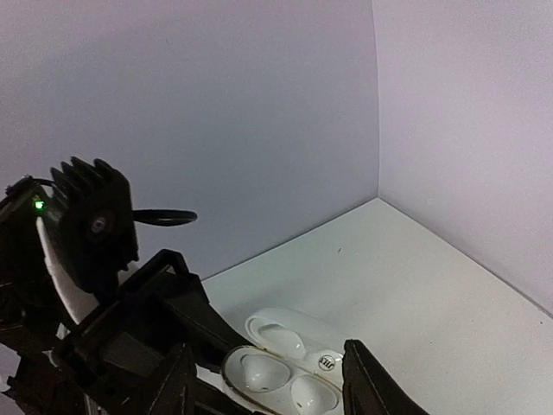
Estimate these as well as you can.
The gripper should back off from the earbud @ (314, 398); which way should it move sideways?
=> left
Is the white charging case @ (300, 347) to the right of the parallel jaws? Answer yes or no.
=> yes
